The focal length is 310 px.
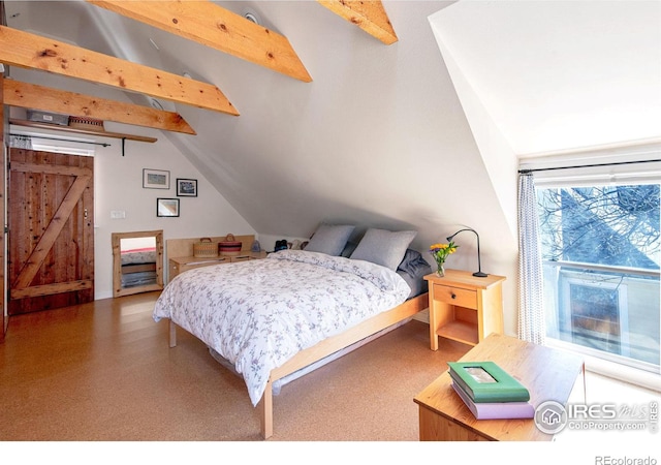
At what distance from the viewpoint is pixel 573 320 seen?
2.50 metres

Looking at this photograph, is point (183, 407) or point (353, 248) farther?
point (353, 248)

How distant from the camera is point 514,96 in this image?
1865mm

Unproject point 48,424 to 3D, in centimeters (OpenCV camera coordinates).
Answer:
(-157, 107, 172)

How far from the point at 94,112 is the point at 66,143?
3.37ft

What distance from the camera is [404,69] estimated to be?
185 cm

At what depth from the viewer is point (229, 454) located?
0.99 metres

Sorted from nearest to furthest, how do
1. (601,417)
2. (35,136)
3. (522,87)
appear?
1. (601,417)
2. (522,87)
3. (35,136)

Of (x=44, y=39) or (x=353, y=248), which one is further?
(x=353, y=248)

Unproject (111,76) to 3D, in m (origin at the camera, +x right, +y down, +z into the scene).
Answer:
(-1.76, -1.25, 2.48)

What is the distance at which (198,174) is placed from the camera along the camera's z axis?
192 inches

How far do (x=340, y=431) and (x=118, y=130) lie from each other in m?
4.46

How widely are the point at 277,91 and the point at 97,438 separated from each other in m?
2.59

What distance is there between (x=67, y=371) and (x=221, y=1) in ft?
9.64

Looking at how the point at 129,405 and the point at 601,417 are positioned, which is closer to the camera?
the point at 601,417

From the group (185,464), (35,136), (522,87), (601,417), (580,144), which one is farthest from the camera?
(35,136)

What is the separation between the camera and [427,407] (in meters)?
1.22

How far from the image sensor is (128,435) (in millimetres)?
1653

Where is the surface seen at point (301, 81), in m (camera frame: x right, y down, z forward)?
(-0.22, -1.15, 2.34)

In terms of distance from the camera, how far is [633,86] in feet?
5.20

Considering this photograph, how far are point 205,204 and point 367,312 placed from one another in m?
3.68

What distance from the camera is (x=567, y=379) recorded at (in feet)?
4.64

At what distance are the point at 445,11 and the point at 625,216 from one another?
6.20ft
